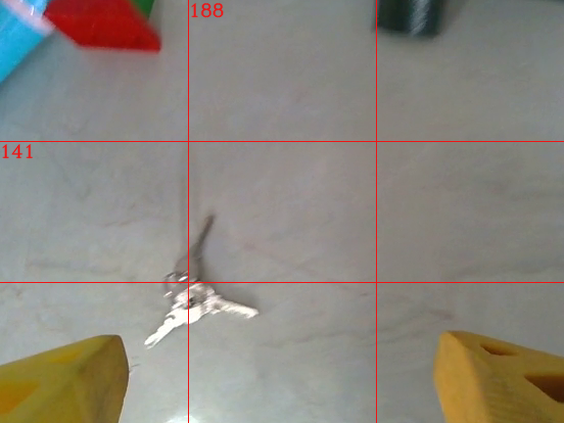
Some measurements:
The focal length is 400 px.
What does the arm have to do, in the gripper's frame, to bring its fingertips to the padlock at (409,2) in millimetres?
62mm to the right, 75mm up and 142mm forward to reach the padlock at (409,2).
